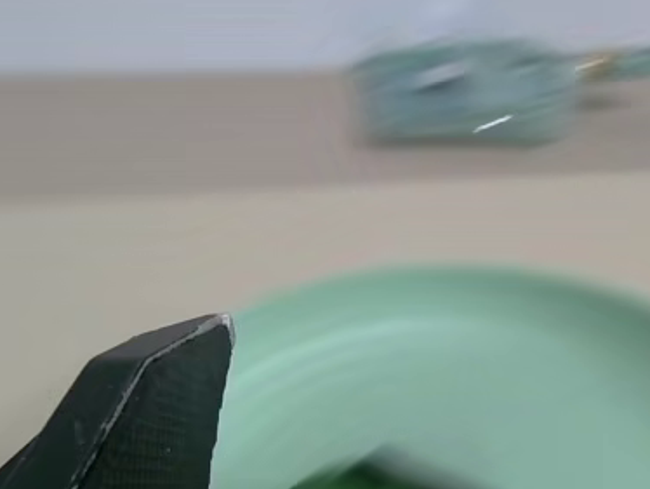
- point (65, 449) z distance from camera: 6.6 cm
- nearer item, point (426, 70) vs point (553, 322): Point (553, 322)
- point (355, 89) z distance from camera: 46.8 cm
